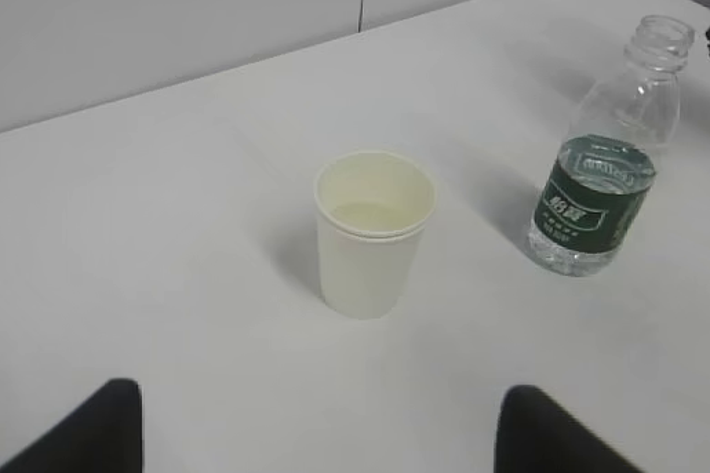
the bottle at [601, 156] L/R of the gripper: Right.
the cup at [372, 236] along-axis offset from fingertips: 24.6 centimeters.
depth at the bottle at [601, 156]: 41.5 centimeters.
